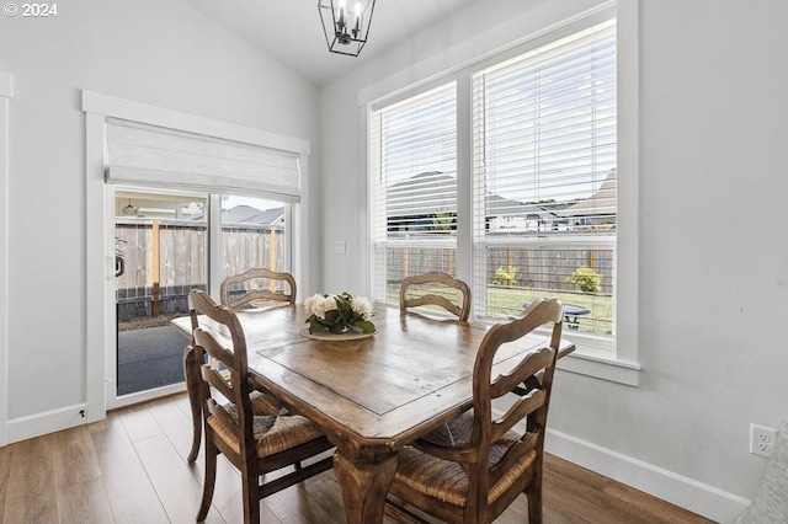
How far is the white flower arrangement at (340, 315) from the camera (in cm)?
174.2
